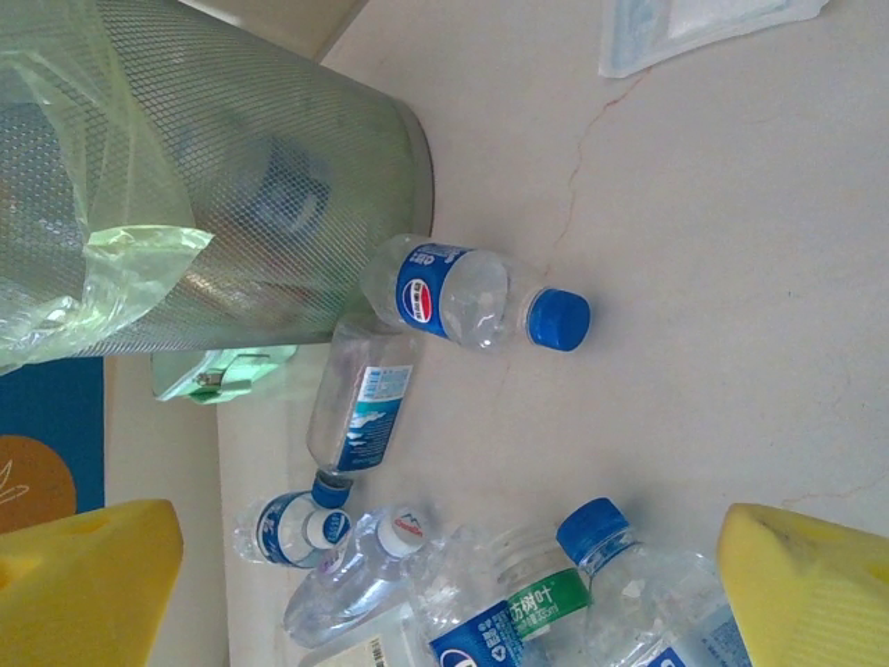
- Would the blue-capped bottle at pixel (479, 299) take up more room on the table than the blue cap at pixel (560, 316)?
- yes
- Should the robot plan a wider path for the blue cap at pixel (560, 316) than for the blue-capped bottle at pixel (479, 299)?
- no
